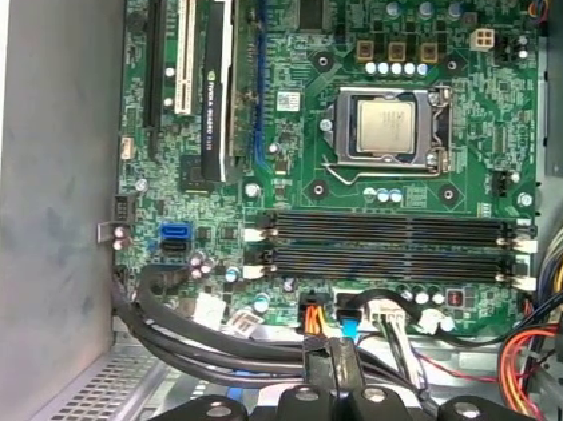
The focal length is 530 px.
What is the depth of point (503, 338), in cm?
29.1
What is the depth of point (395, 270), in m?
0.30
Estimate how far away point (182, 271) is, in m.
0.30
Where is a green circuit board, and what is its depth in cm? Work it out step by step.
Location: (330, 24)
Opposite edges: (123, 107), (533, 127)
Size in the image = √((533 - 123)² + (127 - 107)²) = 410 px
True size ≈ 24.2 cm
Depth = focal length · true size / size in the image = 530 · 24.2 / 410 = 31.3 cm
